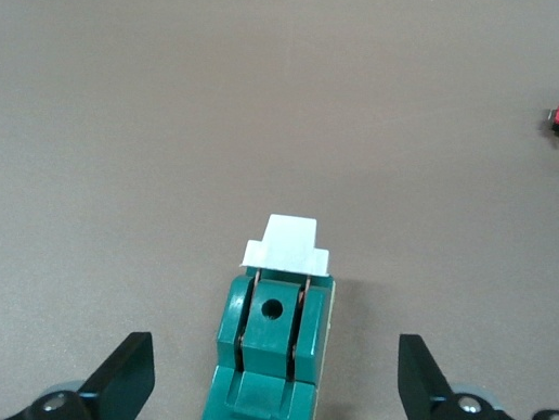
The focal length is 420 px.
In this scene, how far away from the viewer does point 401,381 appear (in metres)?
0.14

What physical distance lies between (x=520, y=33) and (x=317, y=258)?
28.0cm

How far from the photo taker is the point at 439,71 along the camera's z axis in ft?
1.01

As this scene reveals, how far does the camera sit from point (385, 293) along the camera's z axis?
222 millimetres

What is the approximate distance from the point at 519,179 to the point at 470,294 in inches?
3.41

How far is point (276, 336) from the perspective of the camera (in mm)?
168

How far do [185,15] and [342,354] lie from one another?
0.32m

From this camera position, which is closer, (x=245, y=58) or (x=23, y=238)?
(x=23, y=238)

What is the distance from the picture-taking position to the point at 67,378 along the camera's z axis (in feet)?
0.71

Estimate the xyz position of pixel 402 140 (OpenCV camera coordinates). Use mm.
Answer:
(83, -47, 276)

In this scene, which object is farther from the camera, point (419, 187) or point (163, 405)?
point (419, 187)

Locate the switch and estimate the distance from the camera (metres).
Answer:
[272, 352], 0.166 metres

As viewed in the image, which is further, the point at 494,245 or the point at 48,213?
the point at 48,213

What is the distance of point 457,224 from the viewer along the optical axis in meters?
0.24

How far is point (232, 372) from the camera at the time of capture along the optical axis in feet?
0.58

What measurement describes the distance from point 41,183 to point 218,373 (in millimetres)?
190

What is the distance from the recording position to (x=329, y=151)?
27.7cm

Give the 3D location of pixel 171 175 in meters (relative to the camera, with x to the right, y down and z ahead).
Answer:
(-0.070, -0.023, 0.279)
